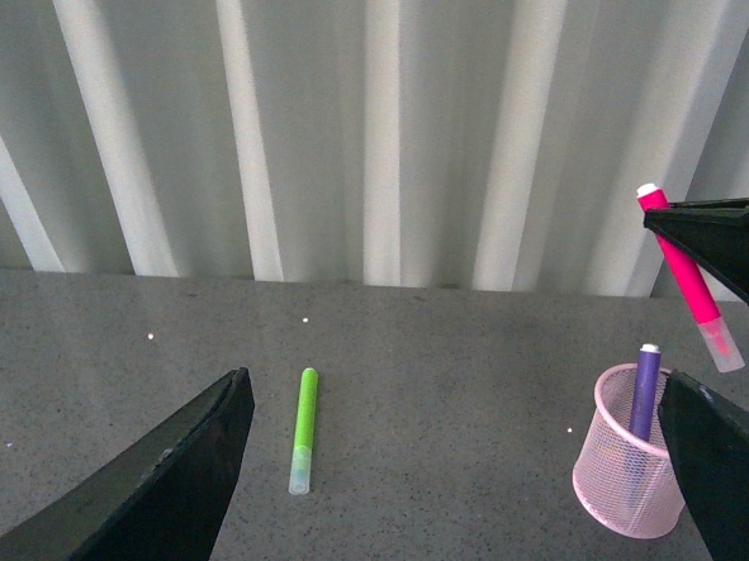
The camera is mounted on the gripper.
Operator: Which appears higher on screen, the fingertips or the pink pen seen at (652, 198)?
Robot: The pink pen seen at (652, 198)
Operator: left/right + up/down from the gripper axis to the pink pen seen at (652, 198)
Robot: Right: 13.6 cm; down: 3.4 cm
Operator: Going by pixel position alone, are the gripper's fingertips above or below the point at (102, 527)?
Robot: Above
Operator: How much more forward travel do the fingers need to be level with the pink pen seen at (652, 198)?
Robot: 20.3 cm
